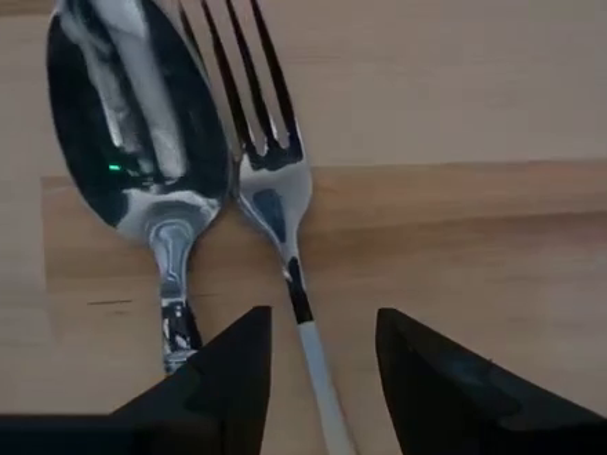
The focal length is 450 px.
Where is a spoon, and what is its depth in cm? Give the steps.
Location: (140, 131)
Edges: (85, 197), (228, 147)
Span in the image = sqrt((228 - 85)^2 + (197 - 147)^2) = 151 px
True span ≈ 3.5 cm
Depth = focal length * true span / span in the image = 450 * 3.5 / 151 = 10.4 cm
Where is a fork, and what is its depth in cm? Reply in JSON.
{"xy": [275, 192], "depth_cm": 10.7}
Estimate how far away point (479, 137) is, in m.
0.107
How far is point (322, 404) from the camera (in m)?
0.116
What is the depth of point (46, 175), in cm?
11.2
